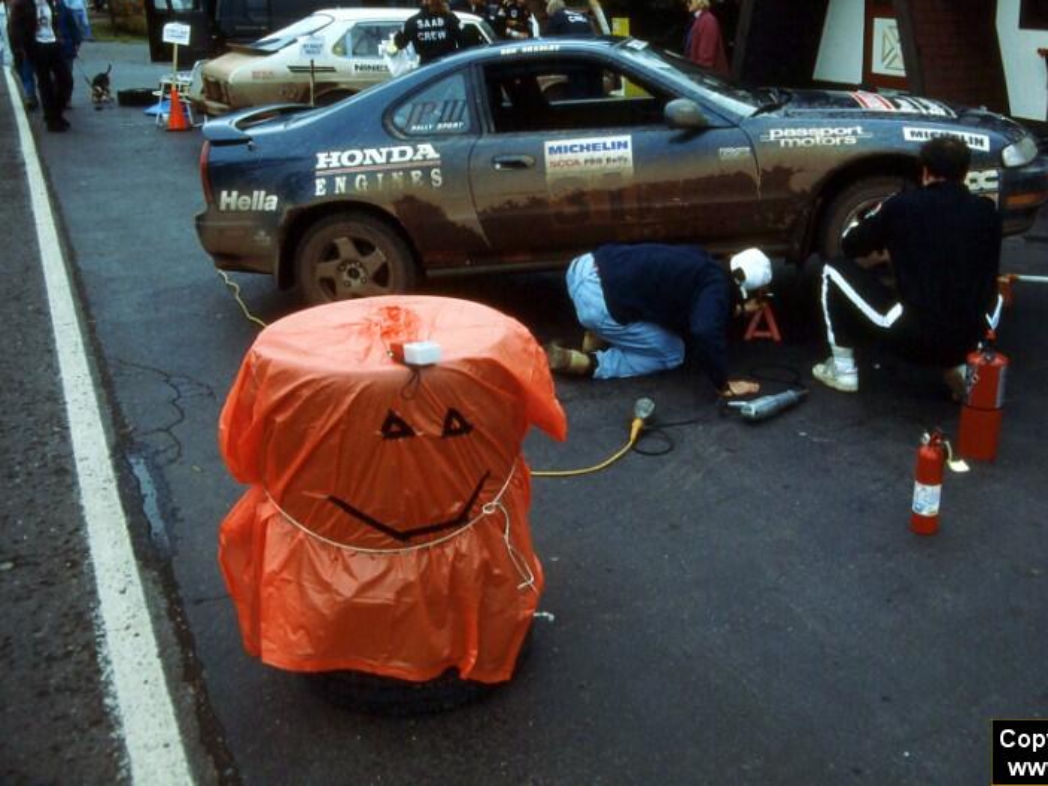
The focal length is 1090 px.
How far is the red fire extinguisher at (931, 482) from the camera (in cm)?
393.8
